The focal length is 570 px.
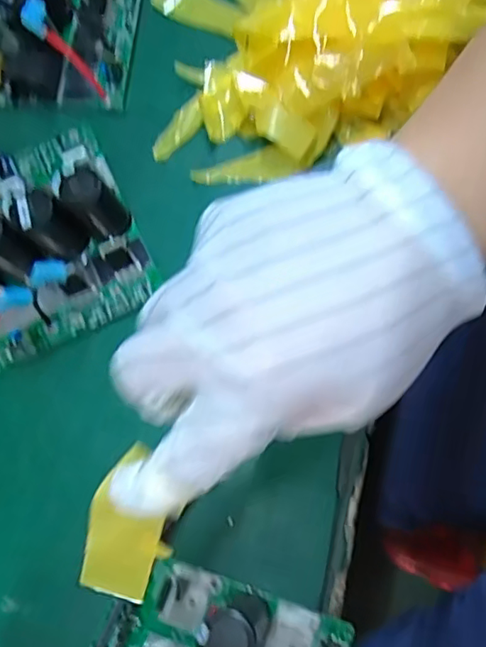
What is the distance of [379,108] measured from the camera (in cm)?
38.5

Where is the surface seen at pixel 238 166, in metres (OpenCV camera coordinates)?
(0.001, -0.110, 0.410)

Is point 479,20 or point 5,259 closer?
point 479,20

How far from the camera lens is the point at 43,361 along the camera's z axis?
396 millimetres

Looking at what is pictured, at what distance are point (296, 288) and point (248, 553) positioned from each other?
0.23 meters

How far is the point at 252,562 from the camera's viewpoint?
13.42 inches

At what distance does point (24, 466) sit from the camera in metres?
0.38

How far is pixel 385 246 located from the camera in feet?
0.55

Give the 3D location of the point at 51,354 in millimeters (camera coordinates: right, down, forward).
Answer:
(-117, 21, 397)

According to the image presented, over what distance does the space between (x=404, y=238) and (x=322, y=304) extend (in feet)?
0.11

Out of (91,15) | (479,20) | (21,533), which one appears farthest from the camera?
(91,15)

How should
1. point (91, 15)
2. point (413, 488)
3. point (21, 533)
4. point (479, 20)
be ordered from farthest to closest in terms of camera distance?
point (413, 488)
point (91, 15)
point (21, 533)
point (479, 20)

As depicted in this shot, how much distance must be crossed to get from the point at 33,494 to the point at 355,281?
0.29m

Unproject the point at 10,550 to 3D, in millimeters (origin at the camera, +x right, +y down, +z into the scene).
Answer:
(-133, 137, 372)

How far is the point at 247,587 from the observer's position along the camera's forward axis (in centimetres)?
33.7

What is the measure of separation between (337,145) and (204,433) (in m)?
0.29

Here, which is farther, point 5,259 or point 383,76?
point 5,259

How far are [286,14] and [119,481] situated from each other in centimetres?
29.4

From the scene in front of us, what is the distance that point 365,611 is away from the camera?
861 millimetres

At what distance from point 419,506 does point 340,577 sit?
0.680 ft

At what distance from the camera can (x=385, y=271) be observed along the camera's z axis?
0.548ft

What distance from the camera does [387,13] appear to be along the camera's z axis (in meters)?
0.34
